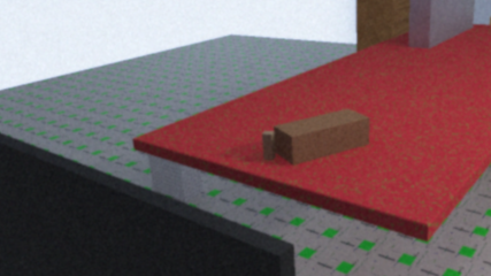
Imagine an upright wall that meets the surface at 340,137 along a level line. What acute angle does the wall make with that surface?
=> 0 degrees.
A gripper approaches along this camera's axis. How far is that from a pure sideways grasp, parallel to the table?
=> 21 degrees.
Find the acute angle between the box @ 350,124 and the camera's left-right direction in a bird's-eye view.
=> 25 degrees.
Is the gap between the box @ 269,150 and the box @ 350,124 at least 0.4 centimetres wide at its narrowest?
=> Yes.
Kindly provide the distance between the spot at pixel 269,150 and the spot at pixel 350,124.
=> 17.1 centimetres.
